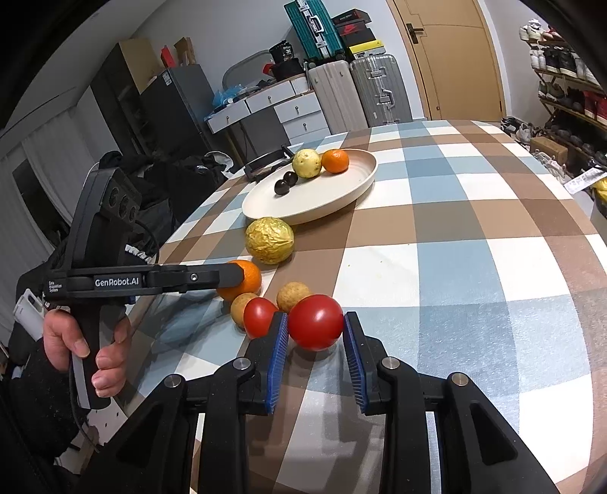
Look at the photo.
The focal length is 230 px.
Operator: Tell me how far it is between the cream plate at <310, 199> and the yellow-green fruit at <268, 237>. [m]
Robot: I'd say 0.132 m.
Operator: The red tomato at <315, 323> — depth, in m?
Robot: That's 0.121 m.
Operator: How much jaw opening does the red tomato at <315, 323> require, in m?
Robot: I'd put it at 0.032 m.
